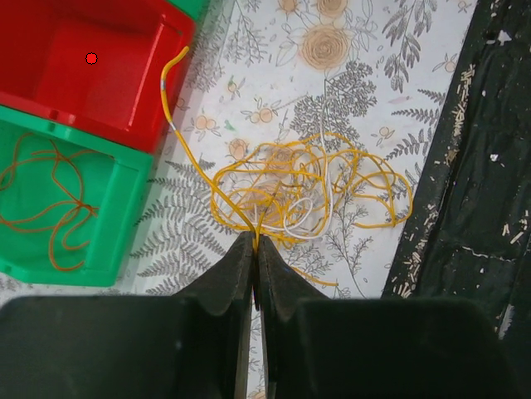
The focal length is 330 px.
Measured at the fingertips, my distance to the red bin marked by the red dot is 29.3 cm.
